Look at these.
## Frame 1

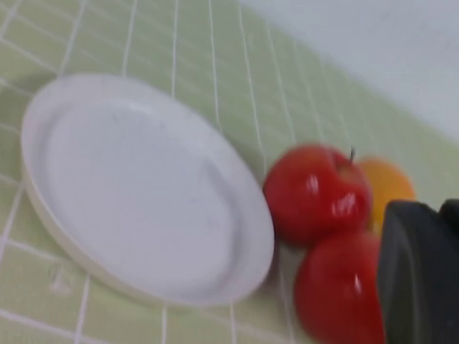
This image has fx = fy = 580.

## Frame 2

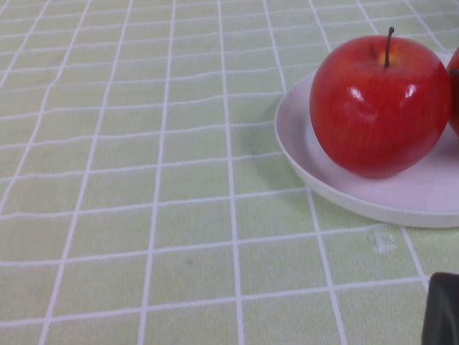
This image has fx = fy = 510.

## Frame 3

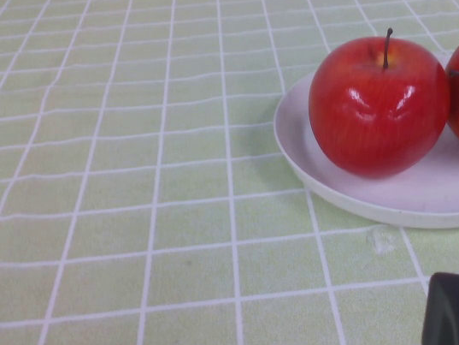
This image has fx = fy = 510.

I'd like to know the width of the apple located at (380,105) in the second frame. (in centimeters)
7.9 centimeters.
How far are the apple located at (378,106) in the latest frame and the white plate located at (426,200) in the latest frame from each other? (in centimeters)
6.8 centimeters.
